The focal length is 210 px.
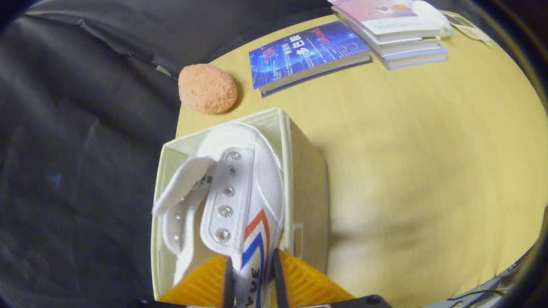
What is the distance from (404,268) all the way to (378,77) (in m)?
0.383

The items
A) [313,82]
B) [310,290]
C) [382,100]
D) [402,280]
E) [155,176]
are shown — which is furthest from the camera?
[155,176]

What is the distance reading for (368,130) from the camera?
1.053 ft

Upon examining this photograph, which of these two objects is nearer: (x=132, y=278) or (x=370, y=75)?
(x=370, y=75)

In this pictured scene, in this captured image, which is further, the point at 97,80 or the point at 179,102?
the point at 179,102

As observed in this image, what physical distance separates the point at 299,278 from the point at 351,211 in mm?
224

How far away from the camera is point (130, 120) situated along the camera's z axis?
21.90 inches

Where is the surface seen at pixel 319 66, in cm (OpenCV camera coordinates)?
(9.2, -20.1, 37.3)

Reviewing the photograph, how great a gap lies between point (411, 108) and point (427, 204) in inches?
7.17

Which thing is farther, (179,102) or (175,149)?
(179,102)

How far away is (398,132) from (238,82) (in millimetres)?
401

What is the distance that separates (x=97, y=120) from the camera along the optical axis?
0.453 m

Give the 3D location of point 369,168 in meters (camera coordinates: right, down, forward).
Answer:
(0.149, 0.023, 0.299)

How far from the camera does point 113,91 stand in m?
0.508

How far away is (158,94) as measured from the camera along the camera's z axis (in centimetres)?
66.4

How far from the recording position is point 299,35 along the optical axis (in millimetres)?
430

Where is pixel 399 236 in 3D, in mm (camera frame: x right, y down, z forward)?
(189, 130, 241)

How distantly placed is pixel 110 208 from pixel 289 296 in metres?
0.605

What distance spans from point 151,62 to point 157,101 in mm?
208

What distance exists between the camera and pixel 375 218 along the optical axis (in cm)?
27.0

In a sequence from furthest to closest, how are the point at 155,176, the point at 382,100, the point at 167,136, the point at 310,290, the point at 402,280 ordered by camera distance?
1. the point at 167,136
2. the point at 155,176
3. the point at 382,100
4. the point at 402,280
5. the point at 310,290

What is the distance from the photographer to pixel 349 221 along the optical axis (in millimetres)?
286

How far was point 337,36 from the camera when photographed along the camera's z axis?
1.240ft
